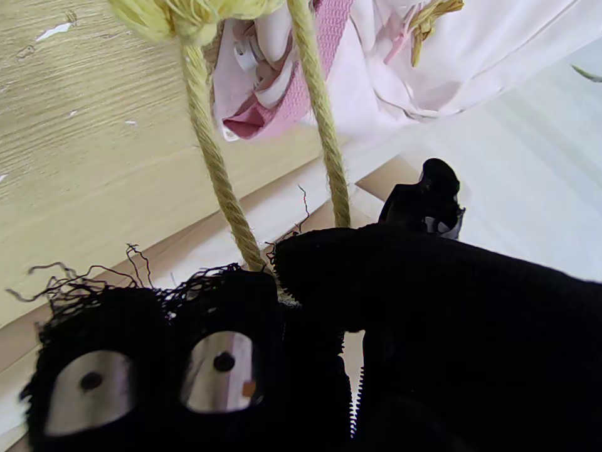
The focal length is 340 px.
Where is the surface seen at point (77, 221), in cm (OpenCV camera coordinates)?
(-18.4, -0.3, 28.1)

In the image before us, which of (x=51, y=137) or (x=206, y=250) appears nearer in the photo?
(x=51, y=137)

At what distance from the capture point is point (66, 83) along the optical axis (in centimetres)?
16.8

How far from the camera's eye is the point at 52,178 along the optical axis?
22.0cm

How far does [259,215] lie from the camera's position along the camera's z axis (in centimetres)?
46.4

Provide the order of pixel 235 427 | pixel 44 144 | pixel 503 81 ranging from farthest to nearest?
pixel 503 81 → pixel 44 144 → pixel 235 427

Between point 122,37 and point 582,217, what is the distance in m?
0.645

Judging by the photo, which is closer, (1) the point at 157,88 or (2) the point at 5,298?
(1) the point at 157,88

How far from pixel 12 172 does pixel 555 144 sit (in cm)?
73.1

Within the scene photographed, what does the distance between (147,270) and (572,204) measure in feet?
2.087

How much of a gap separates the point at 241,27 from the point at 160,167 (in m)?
0.142

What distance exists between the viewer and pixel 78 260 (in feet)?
1.116

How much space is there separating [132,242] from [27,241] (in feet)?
0.394

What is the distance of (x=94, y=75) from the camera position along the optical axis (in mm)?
174

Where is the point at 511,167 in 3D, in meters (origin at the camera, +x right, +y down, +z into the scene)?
(0.340, -0.094, 0.553)

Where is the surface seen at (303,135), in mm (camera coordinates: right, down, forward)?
(3, -107, 404)

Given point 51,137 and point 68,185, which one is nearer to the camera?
point 51,137

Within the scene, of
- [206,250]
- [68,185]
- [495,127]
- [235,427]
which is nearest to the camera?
[235,427]

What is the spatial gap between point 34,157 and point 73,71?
0.065 metres

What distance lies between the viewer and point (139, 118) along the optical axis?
0.220m

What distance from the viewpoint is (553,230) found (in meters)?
0.515

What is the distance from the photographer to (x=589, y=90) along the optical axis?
69.4 cm

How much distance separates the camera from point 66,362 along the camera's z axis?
0.238ft
